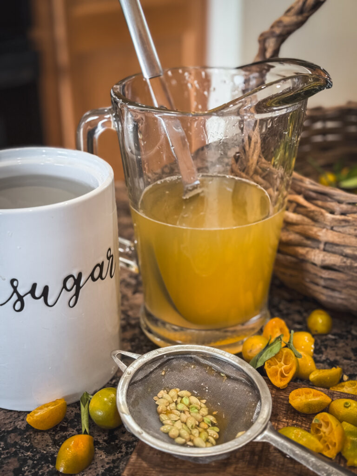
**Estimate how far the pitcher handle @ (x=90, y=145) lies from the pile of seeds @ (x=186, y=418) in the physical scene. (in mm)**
Approximately 229 millimetres.

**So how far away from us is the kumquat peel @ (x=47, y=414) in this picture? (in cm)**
Approximately 53.8 centimetres.

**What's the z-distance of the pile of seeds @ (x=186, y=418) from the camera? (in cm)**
Approximately 51.6 centimetres.

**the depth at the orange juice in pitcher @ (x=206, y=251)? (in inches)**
Approximately 23.3 inches.

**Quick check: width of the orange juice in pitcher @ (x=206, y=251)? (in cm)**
Approximately 11.6 centimetres.

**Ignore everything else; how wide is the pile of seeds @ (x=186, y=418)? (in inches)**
Approximately 1.3 inches.

